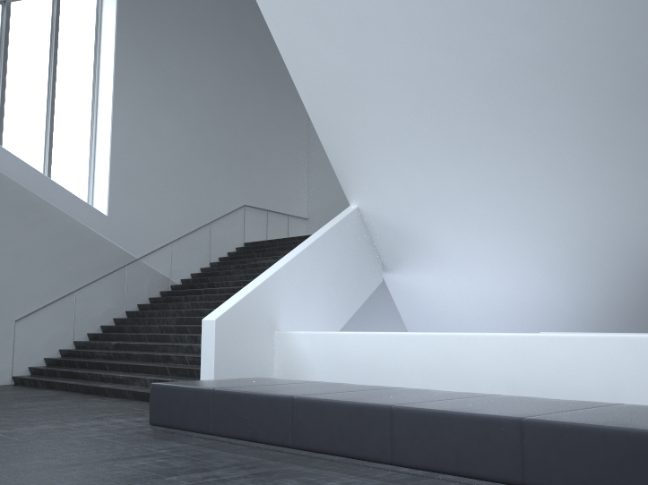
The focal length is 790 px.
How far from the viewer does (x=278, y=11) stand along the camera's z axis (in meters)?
13.2

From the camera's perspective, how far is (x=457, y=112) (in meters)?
12.2

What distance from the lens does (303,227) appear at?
84.5ft

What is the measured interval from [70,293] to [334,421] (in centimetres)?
1250

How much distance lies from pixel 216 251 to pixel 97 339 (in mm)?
5054

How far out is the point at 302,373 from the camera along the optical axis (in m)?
12.5

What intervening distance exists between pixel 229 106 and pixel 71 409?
1301 cm

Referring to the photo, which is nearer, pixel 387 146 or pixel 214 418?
pixel 214 418

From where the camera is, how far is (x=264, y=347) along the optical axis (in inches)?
502

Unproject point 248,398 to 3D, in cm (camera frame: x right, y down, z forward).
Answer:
(-68, 142, 728)

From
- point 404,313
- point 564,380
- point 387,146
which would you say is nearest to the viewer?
point 564,380

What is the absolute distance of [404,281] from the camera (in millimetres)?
18228

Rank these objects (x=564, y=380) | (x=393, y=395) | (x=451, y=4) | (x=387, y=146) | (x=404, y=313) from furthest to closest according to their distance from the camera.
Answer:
(x=404, y=313) → (x=387, y=146) → (x=451, y=4) → (x=564, y=380) → (x=393, y=395)

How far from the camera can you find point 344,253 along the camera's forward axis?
1605 centimetres

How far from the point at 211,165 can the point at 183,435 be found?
14.6 m

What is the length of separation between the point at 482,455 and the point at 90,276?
1427 cm

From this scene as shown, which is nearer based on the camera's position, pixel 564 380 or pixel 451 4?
pixel 564 380

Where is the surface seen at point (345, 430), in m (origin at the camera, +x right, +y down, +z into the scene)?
(0.17, 1.50, 6.35)

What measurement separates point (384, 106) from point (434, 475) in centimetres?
863

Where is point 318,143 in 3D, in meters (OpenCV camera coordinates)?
(-0.17, -3.23, 25.89)

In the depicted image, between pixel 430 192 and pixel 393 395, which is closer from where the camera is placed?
pixel 393 395

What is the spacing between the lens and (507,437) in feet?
17.2

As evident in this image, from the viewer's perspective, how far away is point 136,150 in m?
19.5
